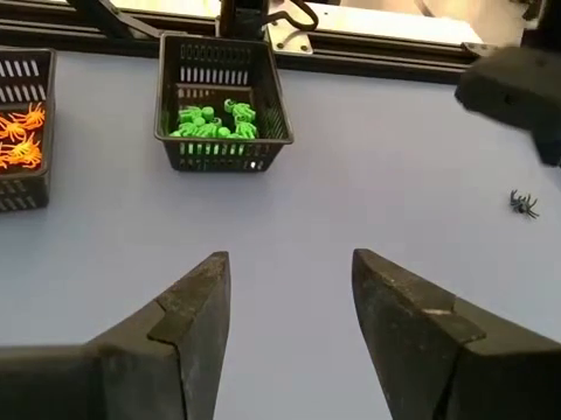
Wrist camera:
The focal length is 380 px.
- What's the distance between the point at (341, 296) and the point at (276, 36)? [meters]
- ~0.342 m
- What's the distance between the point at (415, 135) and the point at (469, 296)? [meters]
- ~0.195 m
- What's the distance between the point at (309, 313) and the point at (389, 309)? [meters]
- ~0.207 m
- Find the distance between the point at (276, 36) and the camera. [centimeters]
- ~47.6 cm
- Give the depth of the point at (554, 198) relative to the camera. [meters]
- ~0.419 m
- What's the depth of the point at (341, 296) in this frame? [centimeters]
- ~29.7 cm
